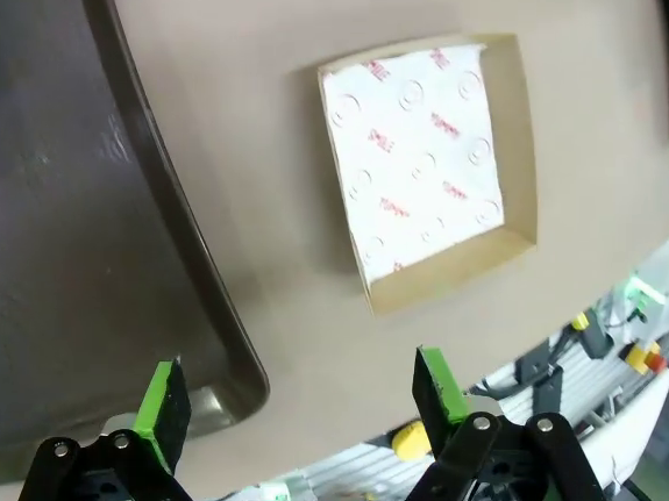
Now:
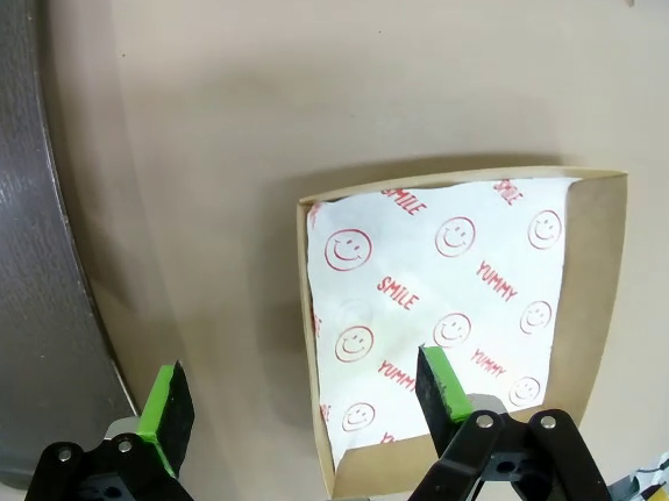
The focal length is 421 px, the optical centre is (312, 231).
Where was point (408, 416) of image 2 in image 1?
[410, 246]
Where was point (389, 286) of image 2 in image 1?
[375, 136]
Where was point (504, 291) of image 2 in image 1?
[451, 132]
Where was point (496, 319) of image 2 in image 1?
[451, 154]
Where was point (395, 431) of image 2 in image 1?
[402, 259]
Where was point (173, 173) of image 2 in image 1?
[212, 76]
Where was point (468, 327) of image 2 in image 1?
[433, 162]
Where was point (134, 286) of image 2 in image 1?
[188, 172]
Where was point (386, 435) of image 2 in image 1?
[396, 263]
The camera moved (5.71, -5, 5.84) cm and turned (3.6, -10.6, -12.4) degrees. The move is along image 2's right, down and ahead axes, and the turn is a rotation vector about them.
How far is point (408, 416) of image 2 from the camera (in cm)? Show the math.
Same point in image 1: (410, 246)
Lens distortion: too large to triangulate
Depth: about 19.4 cm
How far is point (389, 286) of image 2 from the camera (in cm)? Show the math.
Same point in image 1: (375, 136)
Lens distortion: small
With the camera's turn undone = (375, 136) rotated by (-3.6, 10.6, 12.4) degrees = (473, 184)
Shift in y = 184 - 286 = -102 px
Pixels from centre = 184 - 231 = -47 px
Depth = (focal length * move down - pixels from centre * move ahead) / shift = (421 * (-5) - (-47) * 5.84) / (-102) = (-2105 - (-274.48)) / (-102) = -1830.52 / (-102) = 17.9 cm
